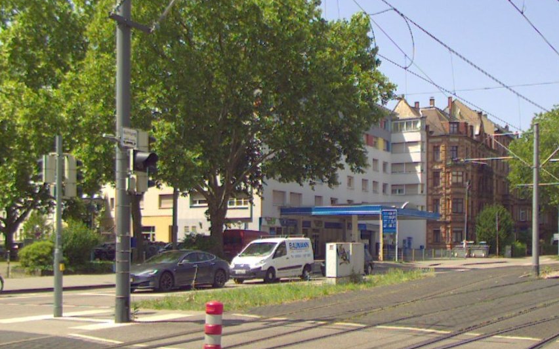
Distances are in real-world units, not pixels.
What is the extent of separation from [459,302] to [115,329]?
26.9 feet

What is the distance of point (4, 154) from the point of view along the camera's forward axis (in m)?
47.2

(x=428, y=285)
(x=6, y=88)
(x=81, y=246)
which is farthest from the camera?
(x=6, y=88)

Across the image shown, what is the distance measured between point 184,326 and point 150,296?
445cm

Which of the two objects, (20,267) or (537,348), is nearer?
(537,348)

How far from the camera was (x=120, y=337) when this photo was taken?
30.8 feet

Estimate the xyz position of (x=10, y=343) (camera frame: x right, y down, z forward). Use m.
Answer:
(-3.62, 2.20, 8.68)

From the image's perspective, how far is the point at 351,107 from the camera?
4454 centimetres

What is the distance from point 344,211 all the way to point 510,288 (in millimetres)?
53641

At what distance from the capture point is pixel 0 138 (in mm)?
54405

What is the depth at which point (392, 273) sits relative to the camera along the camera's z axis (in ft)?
79.6

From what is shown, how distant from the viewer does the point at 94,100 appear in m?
34.6

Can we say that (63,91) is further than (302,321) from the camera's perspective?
Yes

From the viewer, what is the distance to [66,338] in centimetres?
915

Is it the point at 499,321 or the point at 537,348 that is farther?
the point at 499,321

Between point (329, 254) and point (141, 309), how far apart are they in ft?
31.3

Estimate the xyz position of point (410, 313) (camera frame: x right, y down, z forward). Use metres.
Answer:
(2.50, 2.55, 12.07)

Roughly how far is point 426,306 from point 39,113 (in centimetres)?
2882

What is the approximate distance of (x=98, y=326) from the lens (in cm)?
1034

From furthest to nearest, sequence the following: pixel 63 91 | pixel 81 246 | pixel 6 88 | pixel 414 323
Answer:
pixel 6 88
pixel 63 91
pixel 81 246
pixel 414 323

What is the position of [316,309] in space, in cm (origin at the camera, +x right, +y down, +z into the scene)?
(77, 267, 1310)

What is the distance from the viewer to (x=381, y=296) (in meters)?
15.9

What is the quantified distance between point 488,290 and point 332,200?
145ft
